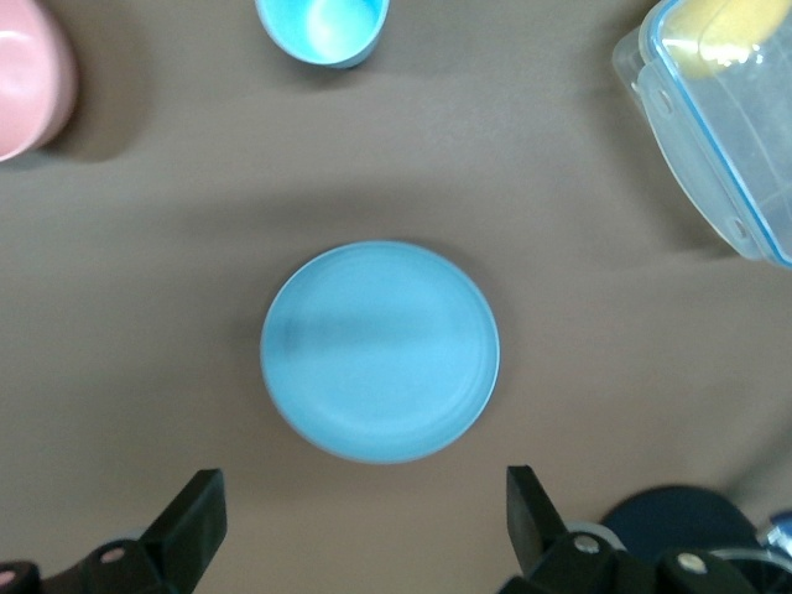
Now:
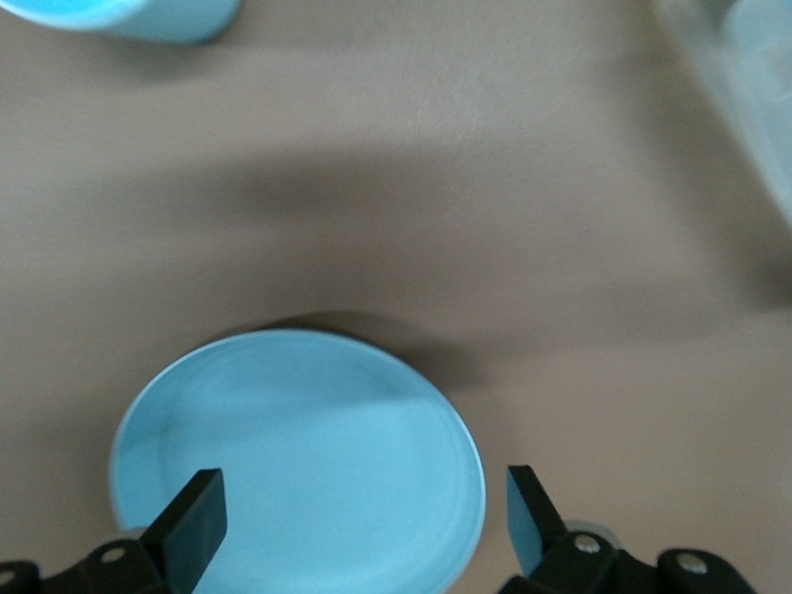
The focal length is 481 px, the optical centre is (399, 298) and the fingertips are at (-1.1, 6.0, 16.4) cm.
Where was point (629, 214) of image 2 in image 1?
[596, 185]
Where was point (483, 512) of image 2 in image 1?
[496, 377]
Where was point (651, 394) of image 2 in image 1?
[606, 303]
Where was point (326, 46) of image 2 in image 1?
[421, 74]
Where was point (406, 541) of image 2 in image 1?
[445, 397]
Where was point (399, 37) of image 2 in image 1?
[463, 71]
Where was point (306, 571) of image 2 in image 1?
[375, 420]
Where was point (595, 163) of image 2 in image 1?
[576, 152]
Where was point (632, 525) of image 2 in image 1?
[592, 396]
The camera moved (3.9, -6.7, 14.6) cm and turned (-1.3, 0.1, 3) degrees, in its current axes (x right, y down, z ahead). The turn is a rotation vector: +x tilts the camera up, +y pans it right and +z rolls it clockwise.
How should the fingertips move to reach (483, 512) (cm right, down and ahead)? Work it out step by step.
In image 1: (496, 377)
Lens distortion: small
Without the rotation = (496, 377) rotated by (1.3, -0.1, -3) degrees = (499, 361)
Disparity in y = 361 - 512 = -151 px
Pixels from centre = 361 - 298 = 63 px
Depth = (focal length * move down - pixels from centre * move ahead) / disparity = (481 * (-6.7) - 63 * 14.6) / (-151) = (-3222.7 - 919.8) / (-151) = -4142.5 / (-151) = 27.4 cm
Right of the camera = (x - centre x) * depth / focal length = (483 - 399) * 27.4 / 481 = 4.8 cm
Down from the camera = (y - centre y) * depth / focal length = (512 - 298) * 27.4 / 481 = 12.2 cm
From the fingertips = (right, down, depth) - fingertips = (4.8, 12.2, 27.4) - (-1.1, 6.0, 16.4) = (5.9, 6.2, 11.0) cm
Between the fingers? no
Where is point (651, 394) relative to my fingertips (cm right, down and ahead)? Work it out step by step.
In image 1: (606, 303)
Lens distortion: small
Without the rotation = (606, 303) rotated by (1.3, -0.1, -3) degrees = (605, 281)
Disparity in y = 281 - 394 = -113 px
Pixels from centre = 281 - 298 = -17 px
Depth = (focal length * move down - pixels from centre * move ahead) / disparity = (481 * (-6.7) - (-17) * 14.6) / (-113) = (-3222.7 - (-248.2)) / (-113) = -2974.5 / (-113) = 26.3 cm
Right of the camera: about 14.0 cm
Down from the camera: about 5.3 cm
From the fingertips = (right, down, depth) - fingertips = (14.0, 5.3, 26.3) - (-1.1, 6.0, 16.4) = (15.1, -0.7, 9.9) cm
Between the fingers? no
